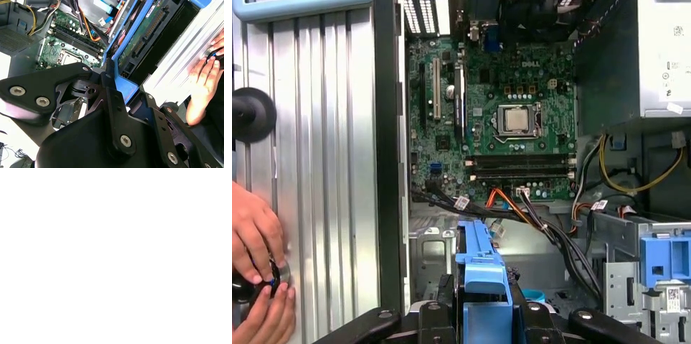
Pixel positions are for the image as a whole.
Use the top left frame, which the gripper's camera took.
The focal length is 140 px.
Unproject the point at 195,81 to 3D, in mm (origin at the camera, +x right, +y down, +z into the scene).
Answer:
(263, -7, 433)

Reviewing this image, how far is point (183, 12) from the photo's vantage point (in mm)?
114

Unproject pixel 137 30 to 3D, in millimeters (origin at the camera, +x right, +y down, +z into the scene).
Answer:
(26, -53, 140)

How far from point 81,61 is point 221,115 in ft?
1.783

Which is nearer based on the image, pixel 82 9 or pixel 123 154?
pixel 123 154

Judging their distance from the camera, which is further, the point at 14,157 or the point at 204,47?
the point at 14,157

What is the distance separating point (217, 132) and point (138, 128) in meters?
0.585

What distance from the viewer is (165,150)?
6.9 cm

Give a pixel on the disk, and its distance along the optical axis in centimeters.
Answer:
[123, 85], 13.2 centimeters

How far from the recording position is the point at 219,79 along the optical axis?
1.316ft

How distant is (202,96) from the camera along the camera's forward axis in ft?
1.468

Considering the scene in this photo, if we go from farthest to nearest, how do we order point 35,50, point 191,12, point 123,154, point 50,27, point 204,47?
point 204,47 → point 35,50 → point 50,27 → point 191,12 → point 123,154

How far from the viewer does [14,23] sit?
37.9 cm

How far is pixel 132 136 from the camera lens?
0.068 m

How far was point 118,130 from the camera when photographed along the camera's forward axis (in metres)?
0.067

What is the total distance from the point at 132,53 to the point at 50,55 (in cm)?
35.2

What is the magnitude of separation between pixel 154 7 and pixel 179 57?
0.360 metres

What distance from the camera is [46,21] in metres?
0.365
